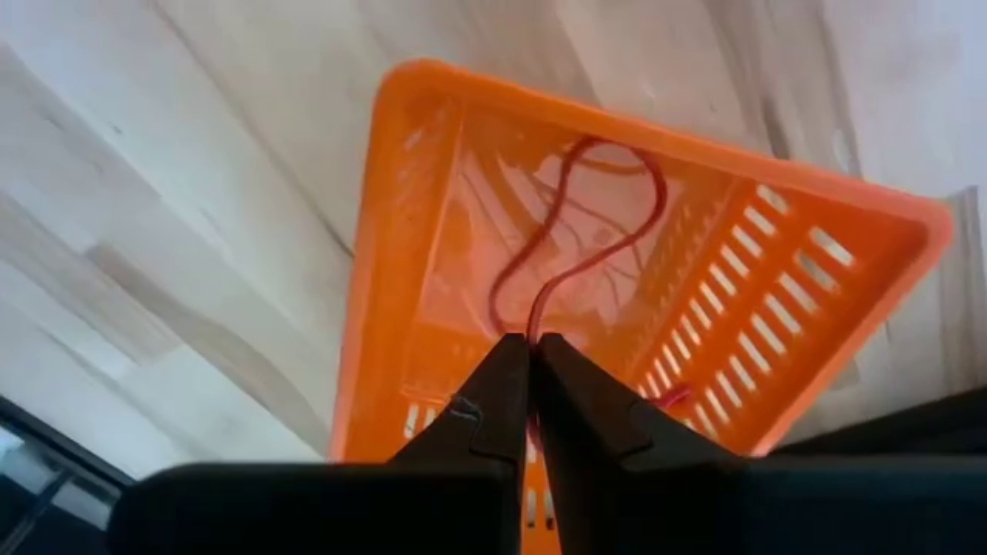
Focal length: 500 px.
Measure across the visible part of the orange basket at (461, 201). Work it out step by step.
Real size ~ 11.3 cm
Edges: (355, 256), (878, 325)
Apparent size = sqrt((878 - 355)**2 + (325 - 256)**2) = 528 px
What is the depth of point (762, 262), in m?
0.138
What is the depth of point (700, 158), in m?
0.090
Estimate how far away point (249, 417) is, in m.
0.228
